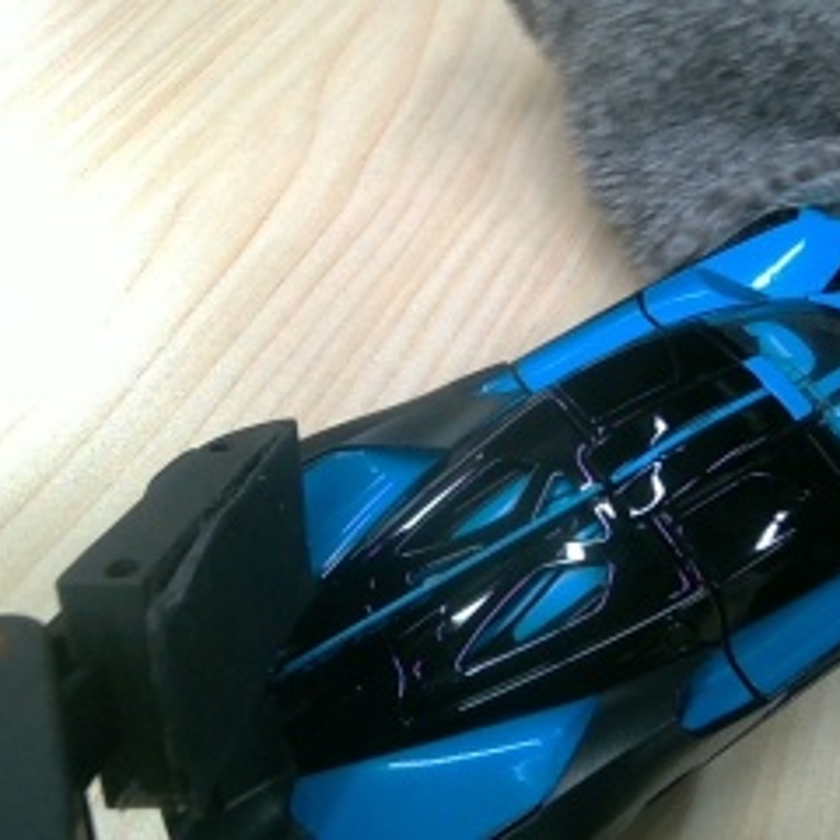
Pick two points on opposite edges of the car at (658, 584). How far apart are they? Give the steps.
Physical size: about 6.2 cm
Edge pixels: (545, 348), (732, 739)
Size in the image = sqrt((732 - 545)^2 + (739 - 348)^2) = 433 px
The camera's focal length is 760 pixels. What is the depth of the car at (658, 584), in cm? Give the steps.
Distance = focal length * physical size / size in the image = 760 * 6.2 / 433 = 10.9 cm
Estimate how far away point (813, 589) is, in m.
0.100
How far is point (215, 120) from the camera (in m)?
0.191
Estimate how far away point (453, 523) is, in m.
0.102
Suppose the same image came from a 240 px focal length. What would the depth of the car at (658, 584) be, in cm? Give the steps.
Distance = focal length * physical size / size in the image = 240 * 6.2 / 433 = 3.4 cm
